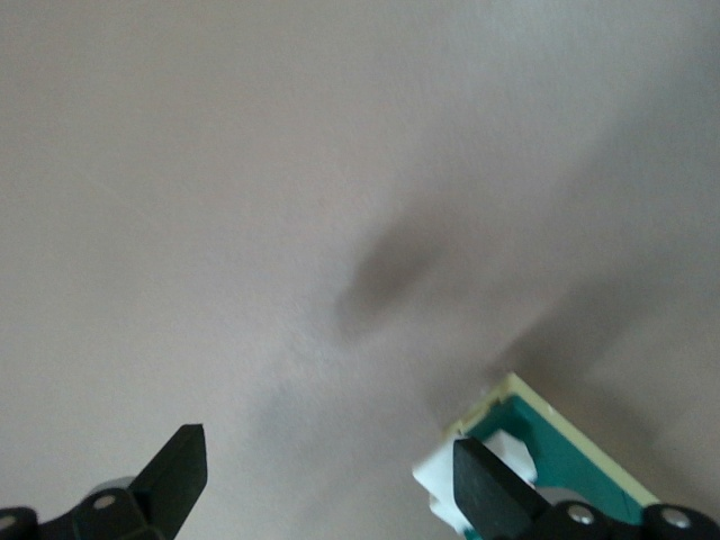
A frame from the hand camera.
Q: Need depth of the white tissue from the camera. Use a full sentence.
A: The camera is separated from the white tissue by 172 millimetres.
